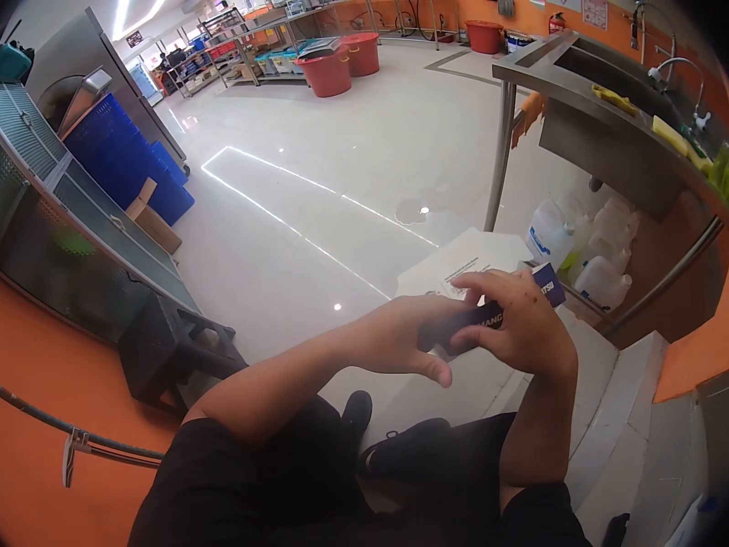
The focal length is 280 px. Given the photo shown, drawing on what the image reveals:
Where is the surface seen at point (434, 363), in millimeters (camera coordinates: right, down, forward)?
(72, 90, 269)

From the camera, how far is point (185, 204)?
5.687 ft

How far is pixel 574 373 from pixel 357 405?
2.166 ft

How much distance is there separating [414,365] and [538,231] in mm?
924

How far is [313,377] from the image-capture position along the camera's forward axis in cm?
30.0

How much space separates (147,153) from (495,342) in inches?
80.52

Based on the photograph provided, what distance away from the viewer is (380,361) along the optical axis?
284 mm

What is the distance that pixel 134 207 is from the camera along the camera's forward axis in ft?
4.398

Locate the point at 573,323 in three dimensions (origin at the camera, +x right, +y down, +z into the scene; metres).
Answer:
(0.562, 0.126, 0.590)

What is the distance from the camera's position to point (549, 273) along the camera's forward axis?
0.319 m

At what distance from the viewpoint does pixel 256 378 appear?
0.282m

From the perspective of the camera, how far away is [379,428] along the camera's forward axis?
2.308 ft

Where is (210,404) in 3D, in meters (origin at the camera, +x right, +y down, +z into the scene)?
(-0.182, 0.156, 0.273)

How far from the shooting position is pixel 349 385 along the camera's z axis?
0.813 metres

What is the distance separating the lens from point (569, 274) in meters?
0.957

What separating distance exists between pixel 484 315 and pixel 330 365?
0.599 feet
